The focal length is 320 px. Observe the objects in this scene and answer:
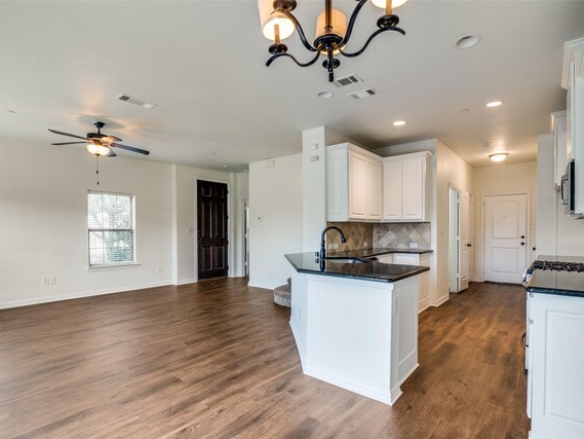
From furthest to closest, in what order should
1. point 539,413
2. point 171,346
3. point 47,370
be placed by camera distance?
point 171,346, point 47,370, point 539,413

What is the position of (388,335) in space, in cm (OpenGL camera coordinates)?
(72, -86, -237)

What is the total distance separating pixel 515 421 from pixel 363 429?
106 centimetres

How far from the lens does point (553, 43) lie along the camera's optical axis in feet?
7.89

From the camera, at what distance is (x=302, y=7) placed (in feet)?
6.81

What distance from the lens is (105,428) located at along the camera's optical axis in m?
2.14

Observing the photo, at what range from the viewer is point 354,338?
8.37 ft

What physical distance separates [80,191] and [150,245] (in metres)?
1.69

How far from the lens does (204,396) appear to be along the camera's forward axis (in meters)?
2.52

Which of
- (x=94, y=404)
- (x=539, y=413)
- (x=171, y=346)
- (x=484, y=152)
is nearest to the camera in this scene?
(x=539, y=413)

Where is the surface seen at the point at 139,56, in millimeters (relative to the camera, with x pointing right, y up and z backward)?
(-1258, 1345, -2677)

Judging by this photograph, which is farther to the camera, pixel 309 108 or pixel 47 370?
pixel 309 108

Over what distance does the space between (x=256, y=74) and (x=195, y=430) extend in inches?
113

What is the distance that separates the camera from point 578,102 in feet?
7.22

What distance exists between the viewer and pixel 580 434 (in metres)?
1.73

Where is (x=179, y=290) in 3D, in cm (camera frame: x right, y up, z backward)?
(-234, -147, -673)

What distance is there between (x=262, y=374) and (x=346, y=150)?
9.71 feet

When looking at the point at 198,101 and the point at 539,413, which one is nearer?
the point at 539,413

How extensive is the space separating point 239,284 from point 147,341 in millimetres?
3613

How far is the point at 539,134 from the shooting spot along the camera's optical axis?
4810mm

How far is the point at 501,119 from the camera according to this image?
13.7 ft

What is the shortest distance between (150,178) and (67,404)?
535 cm

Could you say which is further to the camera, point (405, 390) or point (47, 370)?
point (47, 370)
